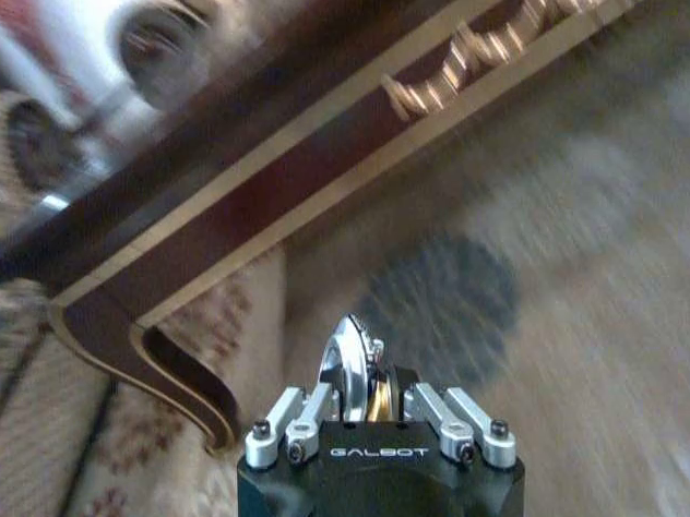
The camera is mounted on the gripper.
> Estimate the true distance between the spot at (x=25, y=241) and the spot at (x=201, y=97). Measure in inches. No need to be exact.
About 11 inches
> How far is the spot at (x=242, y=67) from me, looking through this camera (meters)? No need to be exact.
About 0.40 meters
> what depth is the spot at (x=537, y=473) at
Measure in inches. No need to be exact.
About 21 inches
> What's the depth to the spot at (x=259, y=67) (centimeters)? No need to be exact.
About 40 centimeters
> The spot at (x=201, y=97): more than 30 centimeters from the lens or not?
Yep
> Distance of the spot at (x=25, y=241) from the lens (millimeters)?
About 457 millimeters
